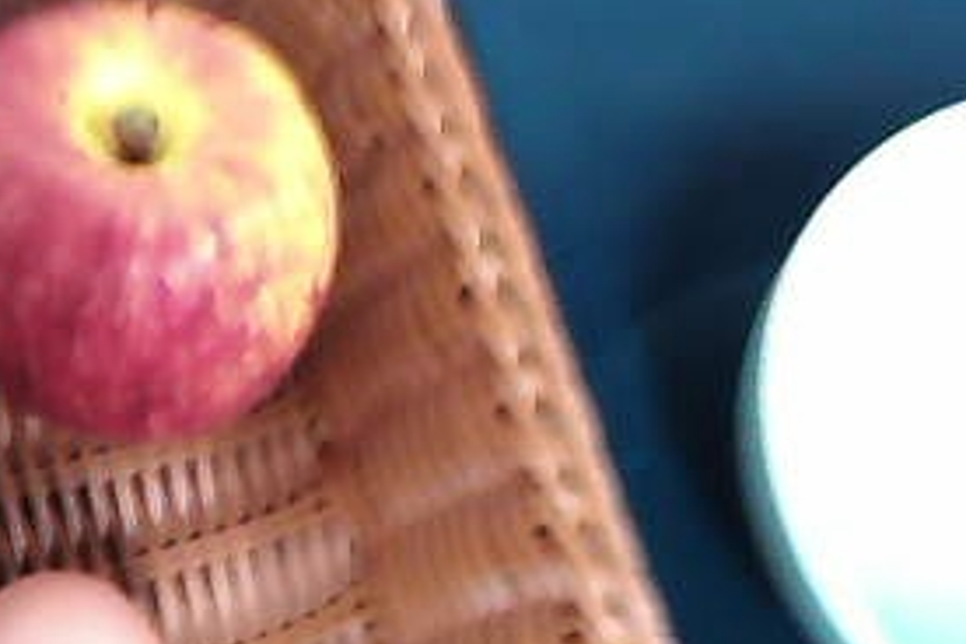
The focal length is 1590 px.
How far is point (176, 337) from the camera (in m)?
0.255
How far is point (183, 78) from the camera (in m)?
0.262
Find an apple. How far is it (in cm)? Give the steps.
Location: (127, 187)
Edges: (131, 1), (131, 439)
Span in the image = 439 - 1 = 438 px
True span ≈ 7.4 cm
Depth = focal length · true span / span in the image = 1590 · 7.4 / 438 = 26.9 cm
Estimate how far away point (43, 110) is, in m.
0.254
